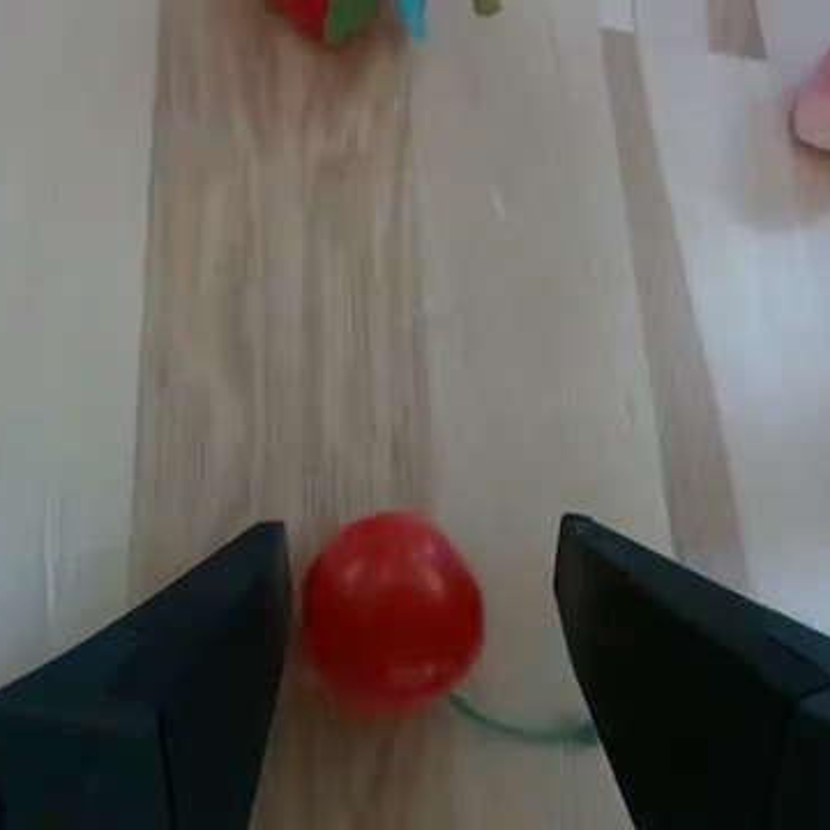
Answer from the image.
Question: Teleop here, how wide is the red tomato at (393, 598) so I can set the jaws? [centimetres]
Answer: 2.4 cm.

